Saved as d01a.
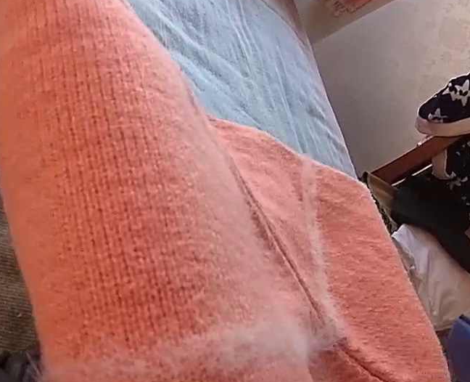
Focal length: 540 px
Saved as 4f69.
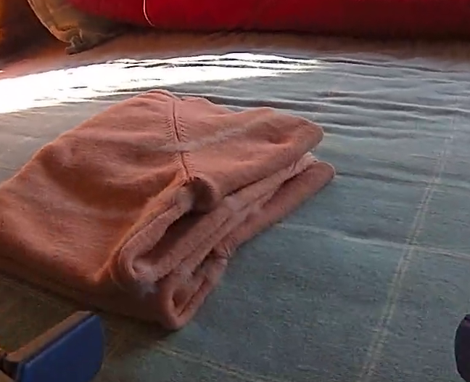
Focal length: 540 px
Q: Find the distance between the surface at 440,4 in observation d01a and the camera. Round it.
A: 1.7 m
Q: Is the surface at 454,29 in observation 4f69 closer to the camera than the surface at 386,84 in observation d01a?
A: yes
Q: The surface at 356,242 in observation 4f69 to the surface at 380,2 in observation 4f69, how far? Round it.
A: 0.6 m
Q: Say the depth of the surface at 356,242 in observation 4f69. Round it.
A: 0.3 m
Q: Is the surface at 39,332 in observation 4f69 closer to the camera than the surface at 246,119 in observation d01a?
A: yes
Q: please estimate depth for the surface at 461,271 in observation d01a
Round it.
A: 1.2 m
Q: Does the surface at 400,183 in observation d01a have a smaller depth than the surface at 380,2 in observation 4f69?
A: no
